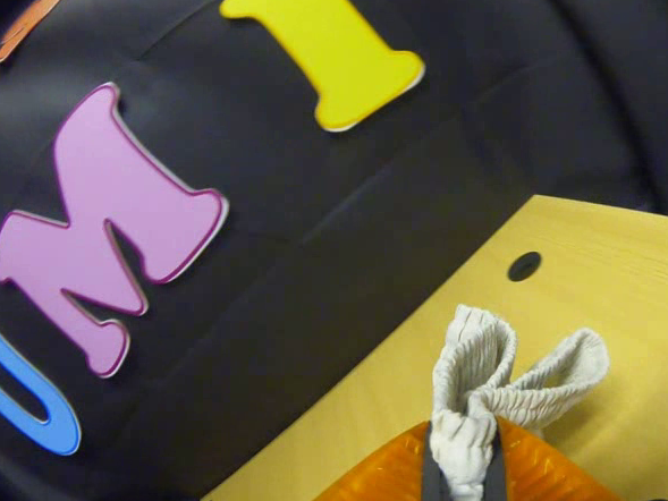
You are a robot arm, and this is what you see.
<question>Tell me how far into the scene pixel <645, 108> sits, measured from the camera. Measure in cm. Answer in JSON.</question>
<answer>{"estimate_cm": 43.2}</answer>
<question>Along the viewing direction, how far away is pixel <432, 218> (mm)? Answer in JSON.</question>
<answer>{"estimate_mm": 556}</answer>
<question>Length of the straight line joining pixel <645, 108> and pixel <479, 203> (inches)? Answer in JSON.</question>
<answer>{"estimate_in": 15.7}</answer>
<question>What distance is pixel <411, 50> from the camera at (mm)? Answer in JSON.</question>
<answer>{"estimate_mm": 461}</answer>
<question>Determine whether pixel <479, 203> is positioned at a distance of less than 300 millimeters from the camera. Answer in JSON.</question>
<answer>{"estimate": false}</answer>
